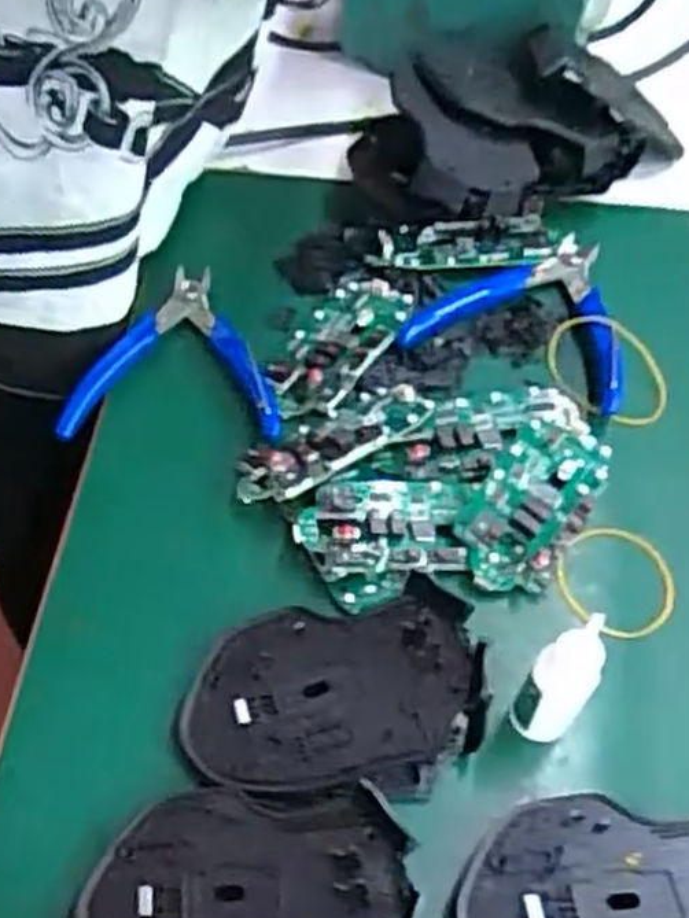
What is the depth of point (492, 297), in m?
0.502
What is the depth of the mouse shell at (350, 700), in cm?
38.0
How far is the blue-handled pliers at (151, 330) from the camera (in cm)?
50.3
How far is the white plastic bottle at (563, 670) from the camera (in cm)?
36.8
